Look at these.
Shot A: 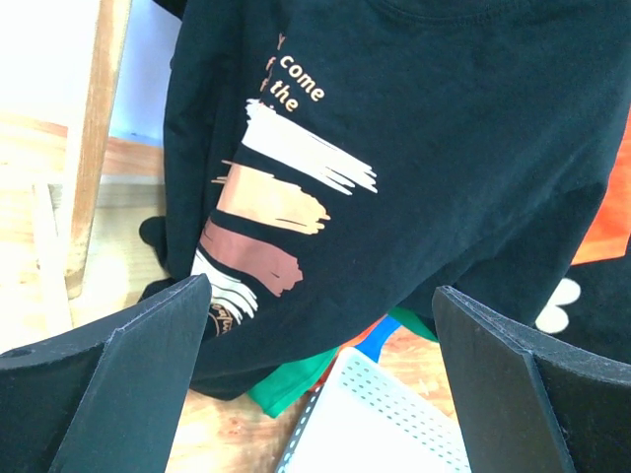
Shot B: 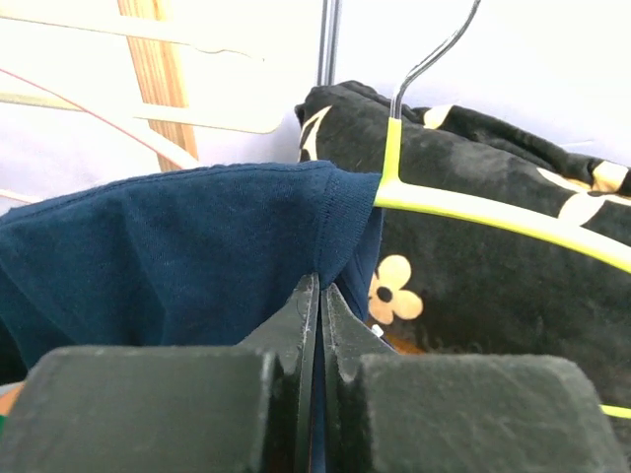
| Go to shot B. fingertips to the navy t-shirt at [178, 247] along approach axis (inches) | 0.2 |
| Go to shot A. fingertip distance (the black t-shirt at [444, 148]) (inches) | 5.8 |
